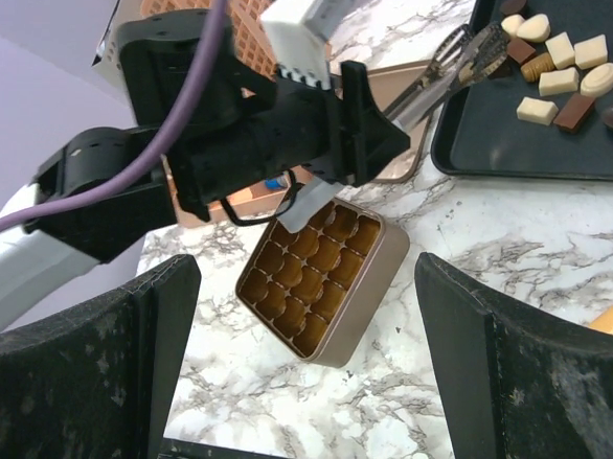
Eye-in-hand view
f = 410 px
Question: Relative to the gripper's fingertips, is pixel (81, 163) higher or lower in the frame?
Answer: higher

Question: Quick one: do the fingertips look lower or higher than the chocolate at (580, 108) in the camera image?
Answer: lower

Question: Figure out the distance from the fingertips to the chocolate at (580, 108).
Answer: 38.1 centimetres

